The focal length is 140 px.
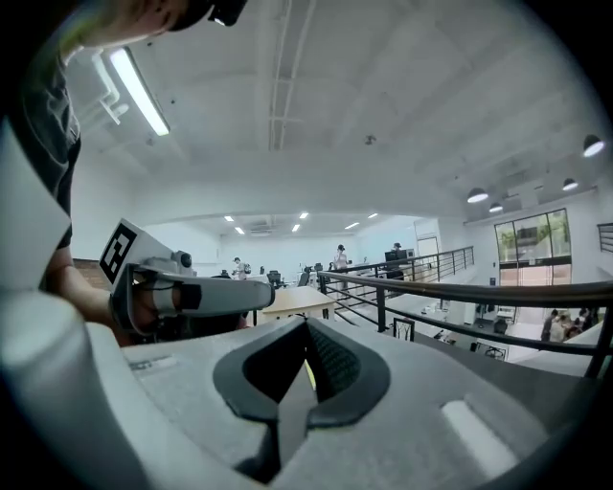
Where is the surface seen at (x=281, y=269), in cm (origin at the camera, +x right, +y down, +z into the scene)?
(-109.2, 99.6, 578.5)

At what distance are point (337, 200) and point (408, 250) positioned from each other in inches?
112.75

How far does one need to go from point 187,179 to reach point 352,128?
331.3 centimetres

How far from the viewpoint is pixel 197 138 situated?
177.9 cm

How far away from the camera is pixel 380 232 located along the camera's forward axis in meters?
5.59

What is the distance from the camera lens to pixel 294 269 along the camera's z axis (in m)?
5.88

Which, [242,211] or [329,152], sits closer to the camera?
[242,211]

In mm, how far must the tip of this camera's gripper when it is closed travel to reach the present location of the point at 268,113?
2568

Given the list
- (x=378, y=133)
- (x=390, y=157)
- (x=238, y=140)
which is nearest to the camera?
(x=238, y=140)

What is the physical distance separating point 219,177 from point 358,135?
286.5 cm

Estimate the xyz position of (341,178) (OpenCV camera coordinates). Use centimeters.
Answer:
(69.5, -138.3, 279.6)

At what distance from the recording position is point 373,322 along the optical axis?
122.6cm

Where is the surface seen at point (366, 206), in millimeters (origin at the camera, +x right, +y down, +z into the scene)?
(1269, -845, 2952)

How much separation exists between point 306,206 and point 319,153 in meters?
1.19

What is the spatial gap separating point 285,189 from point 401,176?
3.10 metres

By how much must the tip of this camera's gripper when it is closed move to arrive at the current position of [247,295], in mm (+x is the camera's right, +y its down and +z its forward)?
(-43, -11, 5)

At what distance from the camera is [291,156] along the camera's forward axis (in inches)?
99.95

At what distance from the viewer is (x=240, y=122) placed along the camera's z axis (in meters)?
1.77

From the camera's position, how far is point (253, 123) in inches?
73.44

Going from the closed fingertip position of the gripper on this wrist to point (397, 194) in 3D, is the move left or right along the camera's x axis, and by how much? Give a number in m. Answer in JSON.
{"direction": "right", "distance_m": 2.283}

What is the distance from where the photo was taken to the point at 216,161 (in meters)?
2.22

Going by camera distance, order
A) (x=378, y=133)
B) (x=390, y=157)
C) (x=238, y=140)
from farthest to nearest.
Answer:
1. (x=390, y=157)
2. (x=378, y=133)
3. (x=238, y=140)

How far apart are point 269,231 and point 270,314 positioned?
14.269 feet

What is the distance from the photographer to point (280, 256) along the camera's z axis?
575.7 cm

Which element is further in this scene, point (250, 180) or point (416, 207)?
point (416, 207)

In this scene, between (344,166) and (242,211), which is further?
(344,166)

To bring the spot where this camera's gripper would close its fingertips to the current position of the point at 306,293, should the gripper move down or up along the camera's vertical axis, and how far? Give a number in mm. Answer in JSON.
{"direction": "down", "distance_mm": 679}
